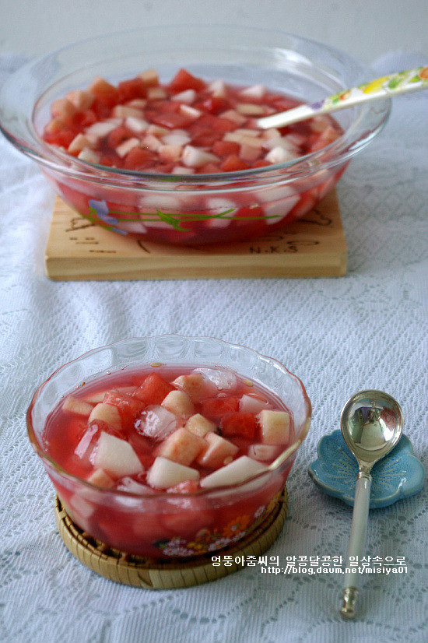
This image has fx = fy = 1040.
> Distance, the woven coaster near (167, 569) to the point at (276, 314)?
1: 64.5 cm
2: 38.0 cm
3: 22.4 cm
3
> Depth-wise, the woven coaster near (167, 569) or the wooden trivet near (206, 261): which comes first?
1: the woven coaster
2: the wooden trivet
1
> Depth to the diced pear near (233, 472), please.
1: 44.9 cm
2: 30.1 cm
1
